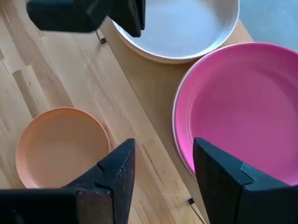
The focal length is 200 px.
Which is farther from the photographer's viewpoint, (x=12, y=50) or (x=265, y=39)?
(x=265, y=39)

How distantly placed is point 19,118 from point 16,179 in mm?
126

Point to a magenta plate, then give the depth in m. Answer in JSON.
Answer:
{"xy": [257, 108], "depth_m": 0.265}

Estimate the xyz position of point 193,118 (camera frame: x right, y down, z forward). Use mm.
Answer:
(57, 8, 260)

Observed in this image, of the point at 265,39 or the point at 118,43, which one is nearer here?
the point at 118,43

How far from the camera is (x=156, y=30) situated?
302 mm

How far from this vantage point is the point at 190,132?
25.3cm

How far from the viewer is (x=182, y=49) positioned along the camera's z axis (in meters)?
0.299

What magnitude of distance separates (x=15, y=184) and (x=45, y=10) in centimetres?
40.0

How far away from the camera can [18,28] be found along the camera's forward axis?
0.451 meters

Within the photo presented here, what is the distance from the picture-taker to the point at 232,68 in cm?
26.5

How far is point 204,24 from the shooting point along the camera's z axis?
0.307 meters

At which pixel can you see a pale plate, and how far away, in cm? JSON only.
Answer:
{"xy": [180, 28], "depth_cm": 30.5}

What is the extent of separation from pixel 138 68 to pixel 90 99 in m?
0.182

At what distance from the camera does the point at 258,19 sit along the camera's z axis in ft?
4.641

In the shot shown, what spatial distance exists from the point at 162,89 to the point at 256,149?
14.5 centimetres

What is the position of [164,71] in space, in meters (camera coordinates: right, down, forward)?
(0.023, -0.059, 0.293)

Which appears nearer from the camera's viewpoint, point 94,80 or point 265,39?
point 94,80

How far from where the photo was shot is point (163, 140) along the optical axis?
11.09 inches
